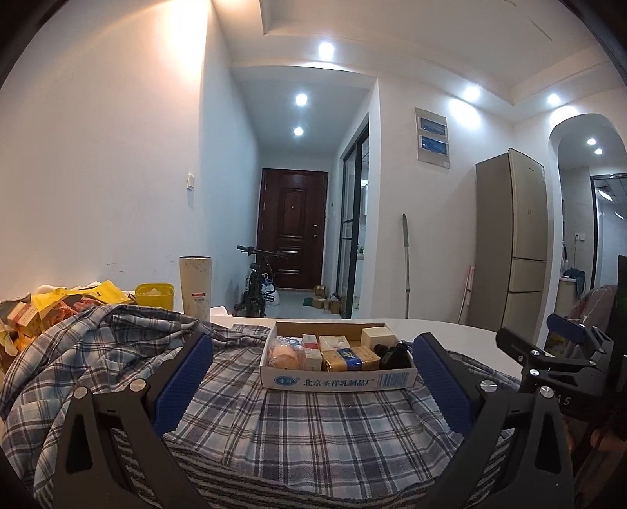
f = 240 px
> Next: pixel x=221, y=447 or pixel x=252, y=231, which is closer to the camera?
pixel x=221, y=447
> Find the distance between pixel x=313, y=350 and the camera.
approximately 0.343 m
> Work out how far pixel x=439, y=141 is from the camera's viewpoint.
approximately 1.622 m
